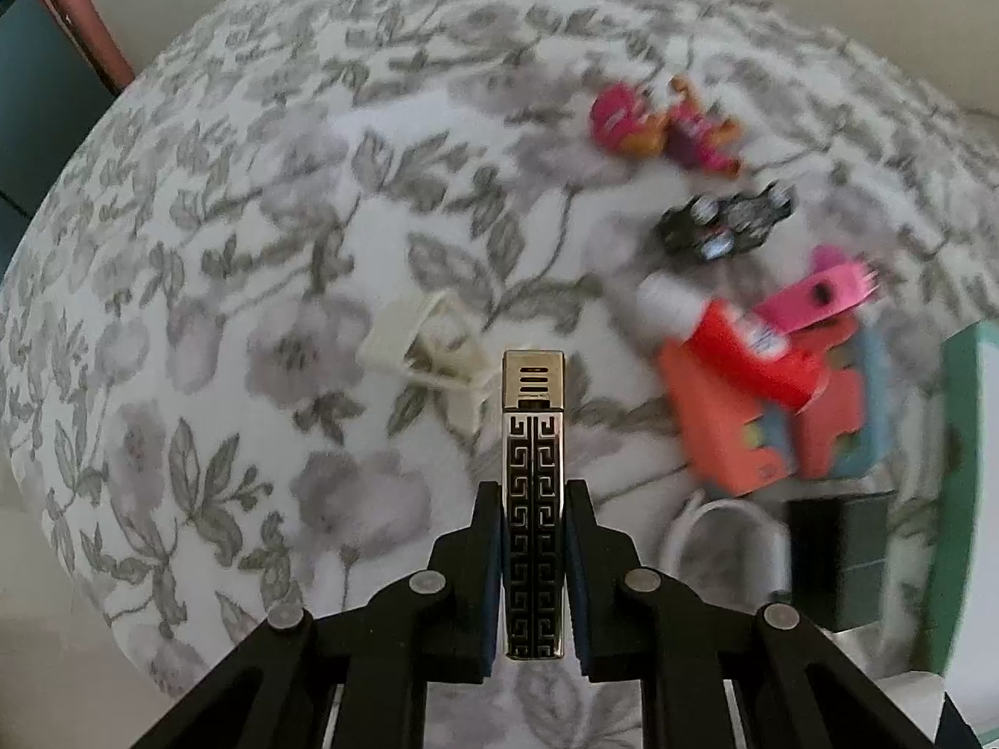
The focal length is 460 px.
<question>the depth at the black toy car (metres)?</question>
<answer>0.171 m</answer>
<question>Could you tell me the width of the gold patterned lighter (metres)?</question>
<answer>0.014 m</answer>
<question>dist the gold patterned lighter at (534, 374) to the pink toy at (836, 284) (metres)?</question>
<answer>0.109 m</answer>
